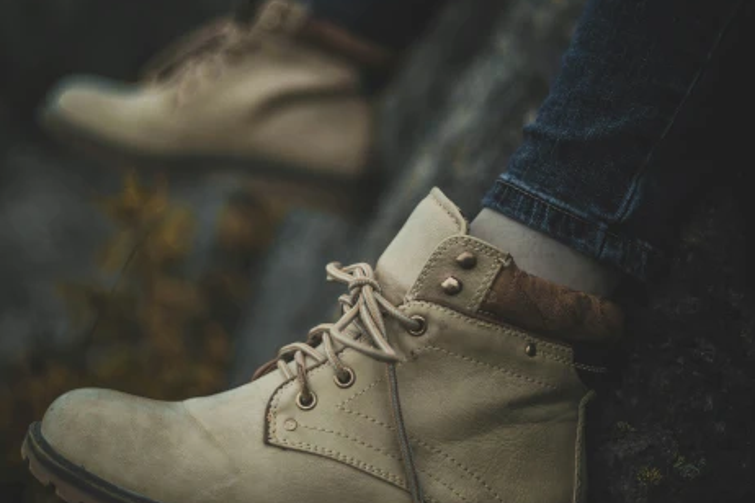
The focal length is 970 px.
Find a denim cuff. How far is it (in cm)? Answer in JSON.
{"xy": [576, 231], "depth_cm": 46.7}
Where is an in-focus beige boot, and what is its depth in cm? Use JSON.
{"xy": [373, 425], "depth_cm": 49.0}
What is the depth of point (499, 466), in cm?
48.3
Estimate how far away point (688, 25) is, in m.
0.460
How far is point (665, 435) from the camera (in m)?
0.493
